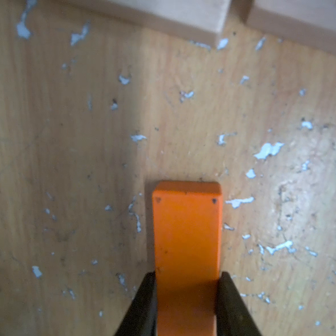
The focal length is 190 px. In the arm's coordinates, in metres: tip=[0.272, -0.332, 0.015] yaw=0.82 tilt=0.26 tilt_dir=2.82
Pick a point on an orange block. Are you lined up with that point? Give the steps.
Orange block: at (187, 238)
Going straight down, the gripper lands at: (184, 282)
Error right in the picture ≈ 0.002 m
Error up in the picture ≈ 0.028 m
Picture right, in the arm's axes = (cos(yaw), sin(yaw)) = (cos(0.82), sin(0.82)) = (0.682, 0.731)
Picture up, in the arm's axes = (-sin(yaw), cos(yaw)) = (-0.731, 0.682)
Move = error right × picture right + error up × picture up = 0.002 × (0.682, 0.731) + 0.028 × (-0.731, 0.682) = (-0.019, 0.021) m
New position = tip + move = (0.272, -0.332) + (-0.019, 0.021) = (0.253, -0.311) m
Distance to move = √((-0.019)² + 0.021²) = 0.028 m
Lined up (within 0.02 m)? 0.028 ≥ 0.02, so no
